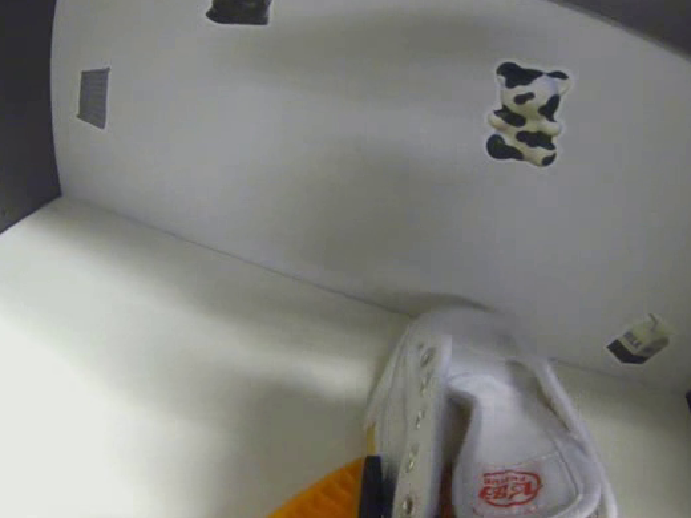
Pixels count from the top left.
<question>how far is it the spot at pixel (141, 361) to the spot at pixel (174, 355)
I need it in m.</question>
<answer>Looks like 0.02m.</answer>
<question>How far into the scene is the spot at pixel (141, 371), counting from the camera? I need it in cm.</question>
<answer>About 18cm from the camera.</answer>
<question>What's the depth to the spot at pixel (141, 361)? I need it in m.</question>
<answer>The spot at pixel (141, 361) sits about 0.18m away.</answer>
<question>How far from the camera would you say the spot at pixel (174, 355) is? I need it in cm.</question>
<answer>The spot at pixel (174, 355) sits about 19cm away.</answer>
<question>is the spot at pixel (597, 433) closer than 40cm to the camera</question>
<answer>yes</answer>
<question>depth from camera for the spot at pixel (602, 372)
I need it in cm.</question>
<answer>About 22cm.</answer>
